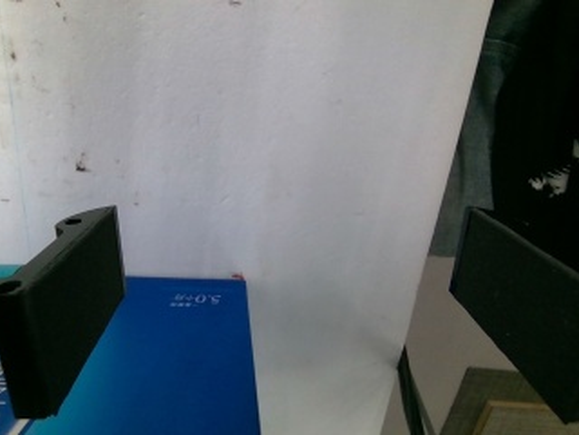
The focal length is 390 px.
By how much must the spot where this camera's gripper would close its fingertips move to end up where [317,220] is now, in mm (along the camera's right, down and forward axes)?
(21, -5, 179)

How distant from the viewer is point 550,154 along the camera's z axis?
1.251 feet

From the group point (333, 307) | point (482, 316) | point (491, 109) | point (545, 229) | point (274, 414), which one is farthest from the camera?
point (545, 229)

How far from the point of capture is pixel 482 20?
0.264m

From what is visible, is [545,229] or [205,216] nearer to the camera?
[205,216]

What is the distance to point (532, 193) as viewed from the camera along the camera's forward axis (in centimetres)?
40.2

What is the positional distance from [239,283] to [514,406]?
1.375 meters

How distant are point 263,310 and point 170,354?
0.365ft

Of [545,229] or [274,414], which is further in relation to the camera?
[545,229]

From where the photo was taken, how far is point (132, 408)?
17.3cm

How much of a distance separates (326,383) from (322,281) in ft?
0.336

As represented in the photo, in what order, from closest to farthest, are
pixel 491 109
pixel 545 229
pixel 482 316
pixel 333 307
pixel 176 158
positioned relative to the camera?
1. pixel 482 316
2. pixel 176 158
3. pixel 333 307
4. pixel 491 109
5. pixel 545 229

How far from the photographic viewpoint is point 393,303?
0.330 metres

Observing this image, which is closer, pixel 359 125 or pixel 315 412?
pixel 359 125

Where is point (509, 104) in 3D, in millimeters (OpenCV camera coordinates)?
(203, -105, 383)

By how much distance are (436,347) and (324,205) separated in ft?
3.504

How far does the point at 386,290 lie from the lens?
325 mm

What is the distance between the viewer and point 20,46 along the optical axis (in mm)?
221

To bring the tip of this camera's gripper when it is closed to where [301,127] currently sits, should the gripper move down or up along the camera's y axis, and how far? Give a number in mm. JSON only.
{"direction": "up", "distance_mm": 68}

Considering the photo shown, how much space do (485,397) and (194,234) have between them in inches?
53.14

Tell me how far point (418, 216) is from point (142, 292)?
0.689 feet

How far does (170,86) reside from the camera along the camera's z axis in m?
0.244

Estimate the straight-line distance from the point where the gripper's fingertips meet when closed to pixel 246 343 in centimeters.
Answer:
13.3

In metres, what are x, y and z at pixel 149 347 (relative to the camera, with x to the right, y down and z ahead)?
(-0.078, 0.072, 0.213)

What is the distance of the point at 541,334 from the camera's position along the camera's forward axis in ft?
0.257

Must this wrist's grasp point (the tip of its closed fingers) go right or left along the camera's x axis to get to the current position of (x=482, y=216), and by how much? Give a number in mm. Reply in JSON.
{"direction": "right", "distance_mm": 45}

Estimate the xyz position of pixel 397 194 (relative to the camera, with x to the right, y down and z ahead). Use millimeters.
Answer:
(78, -17, 297)
